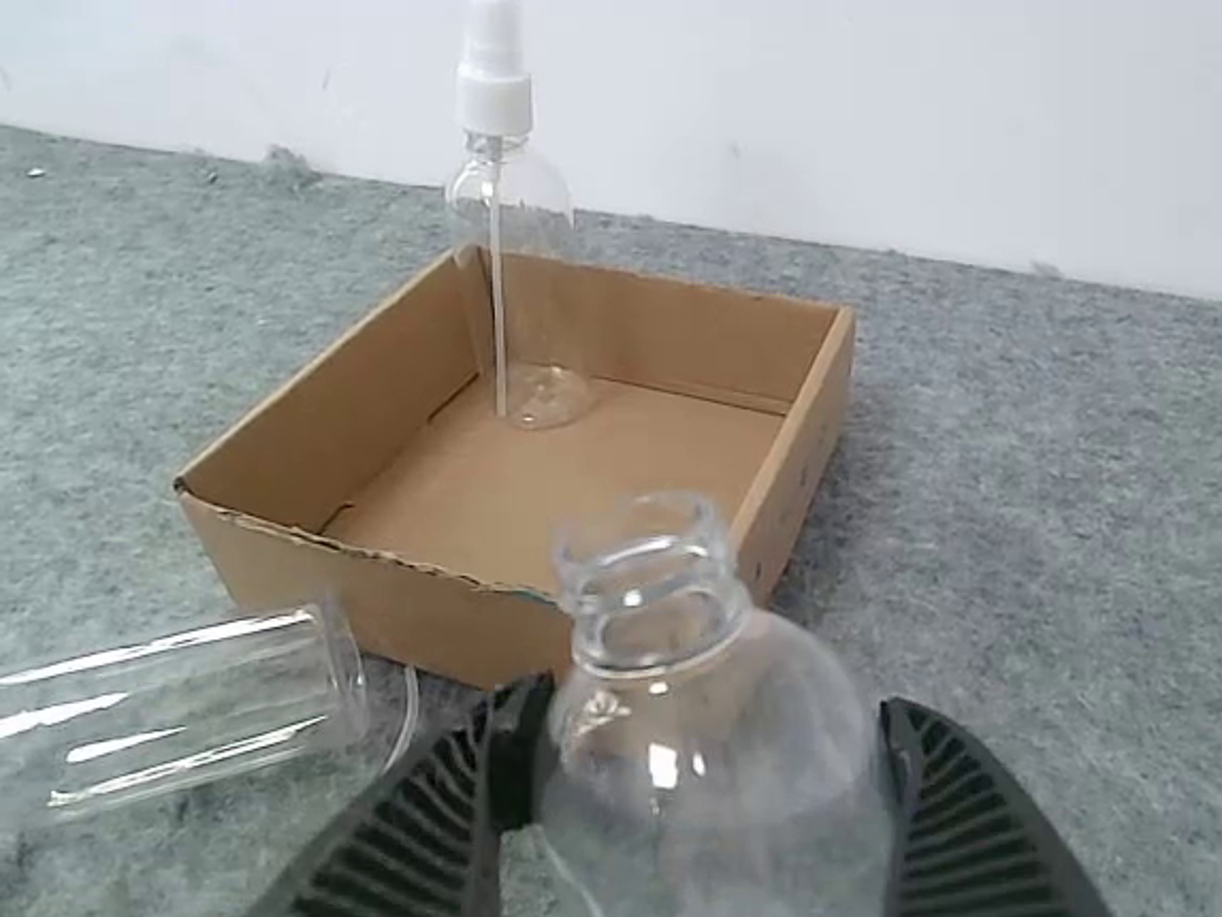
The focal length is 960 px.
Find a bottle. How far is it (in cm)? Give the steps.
Location: (713, 815)
Edge pixels: (542, 758), (879, 758)
Apparent size = 879 - 542 = 337 px
True size: about 4.1 cm
Distance = focal length * true size / apparent size = 960 * 4.1 / 337 = 11.7 cm
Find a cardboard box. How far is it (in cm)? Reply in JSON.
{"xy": [372, 485], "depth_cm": 35.8}
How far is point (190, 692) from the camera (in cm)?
28.3
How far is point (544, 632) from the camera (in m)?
0.245
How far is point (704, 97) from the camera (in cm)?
45.2
